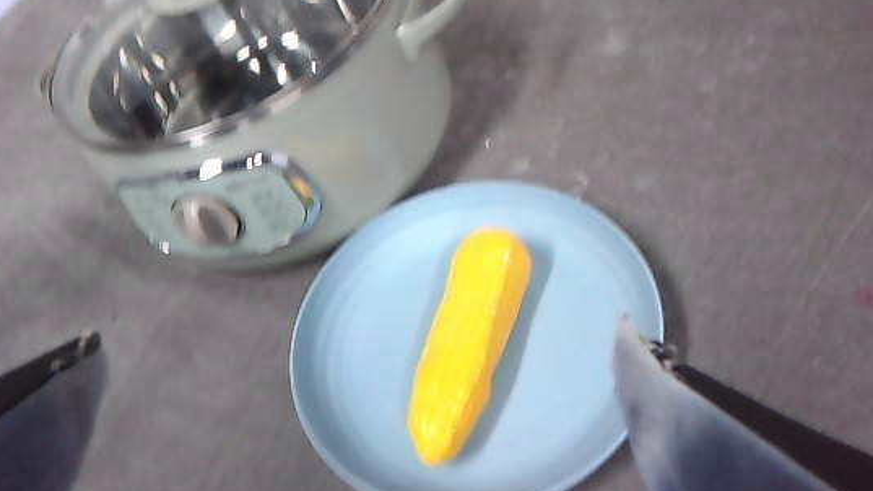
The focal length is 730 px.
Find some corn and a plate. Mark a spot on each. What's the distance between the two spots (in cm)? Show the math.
Corn: pixel (470, 343), depth ≈ 36.9 cm
Plate: pixel (564, 280), depth ≈ 41.4 cm
Gap across the image ≈ 6.6 cm
Depth gap = 41.4 − 36.9 = 4.5 cm
Distance = √(gap across the image² + depth gap²) = √(6.6² + 4.5²) = 8.0 cm
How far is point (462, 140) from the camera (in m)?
0.518
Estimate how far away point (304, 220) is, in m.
0.434
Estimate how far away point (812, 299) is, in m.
0.363
